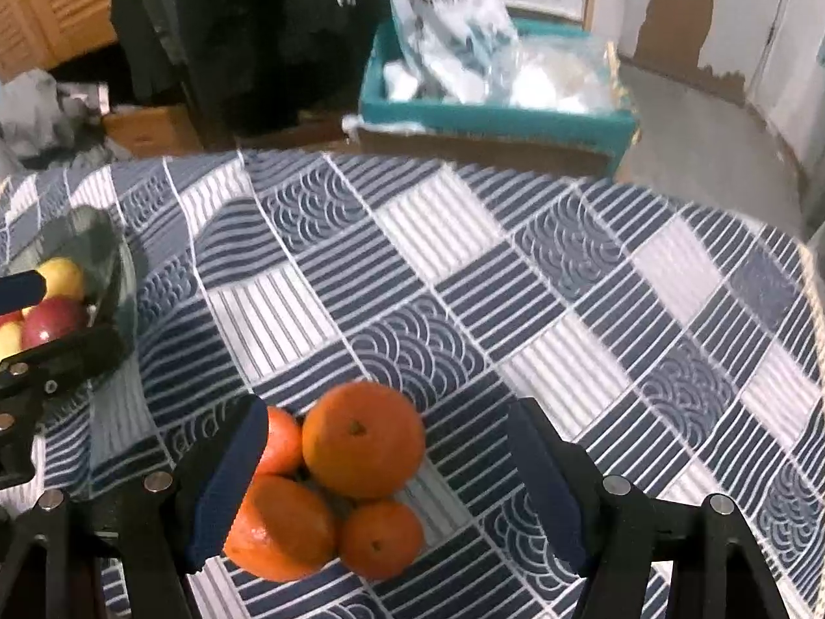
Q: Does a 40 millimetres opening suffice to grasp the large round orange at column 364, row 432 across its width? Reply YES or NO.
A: NO.
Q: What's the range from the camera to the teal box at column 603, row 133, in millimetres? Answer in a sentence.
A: In this image, the depth of the teal box at column 603, row 133 is roughly 411 millimetres.
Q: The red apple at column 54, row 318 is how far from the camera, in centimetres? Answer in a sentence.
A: Relative to the camera, the red apple at column 54, row 318 sits at a depth of 23.3 centimetres.
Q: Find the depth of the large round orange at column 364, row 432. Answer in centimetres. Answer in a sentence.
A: The camera sees the large round orange at column 364, row 432 at a depth of 19.0 centimetres.
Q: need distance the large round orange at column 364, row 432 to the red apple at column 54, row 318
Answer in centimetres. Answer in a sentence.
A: The 3D distance between the large round orange at column 364, row 432 and the red apple at column 54, row 318 comes to 25.6 centimetres.
